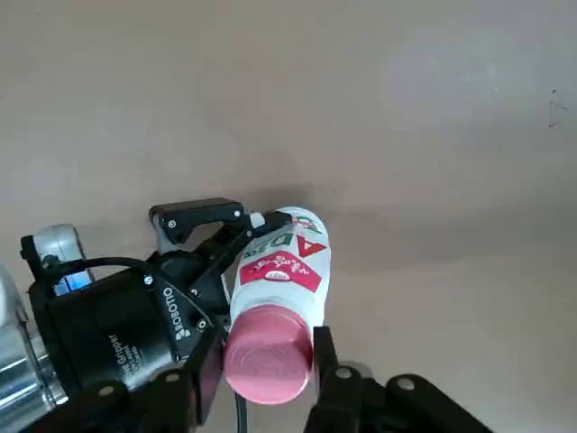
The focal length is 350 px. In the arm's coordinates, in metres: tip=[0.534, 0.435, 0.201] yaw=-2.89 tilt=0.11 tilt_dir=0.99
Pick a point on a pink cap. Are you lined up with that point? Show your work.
Pink cap: at (269, 356)
Spot straight below the gripper: (270, 340)
Error right in the picture ≈ 0.000 m
Error up in the picture ≈ -0.003 m
Picture right, in the arm's axes = (cos(yaw), sin(yaw)) = (cos(-2.89), sin(-2.89)) = (-0.969, -0.249)
Picture up, in the arm's axes = (-sin(yaw), cos(yaw)) = (0.249, -0.969)
Move = error right · picture right + error up · picture up = 0.000 · (-0.969, -0.249) + (-0.003) · (0.249, -0.969) = (-0.001, 0.003) m
Target = tip + move = (0.534, 0.435) + (-0.001, 0.003) = (0.533, 0.438) m
Distance to move = √((-0.001)² + 0.003²) = 0.003 m
Lined up (within 0.02 m)? 0.003 < 0.02, so yes
